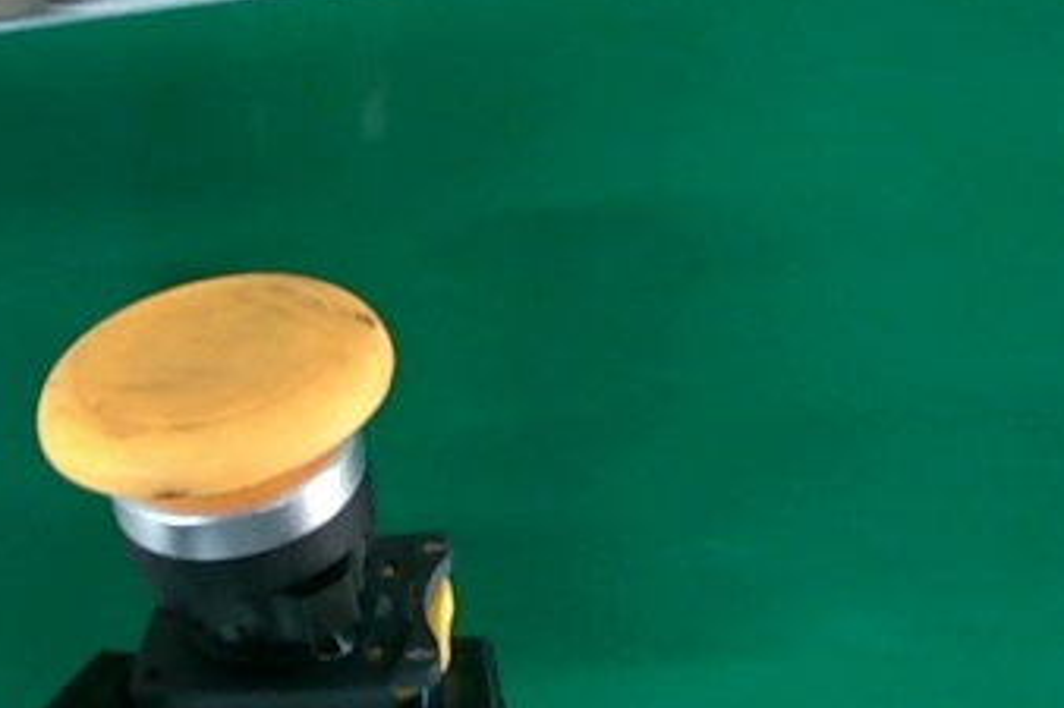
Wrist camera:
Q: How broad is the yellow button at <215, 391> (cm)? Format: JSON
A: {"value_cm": 3.6}
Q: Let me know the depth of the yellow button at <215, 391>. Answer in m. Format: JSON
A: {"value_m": 0.128}
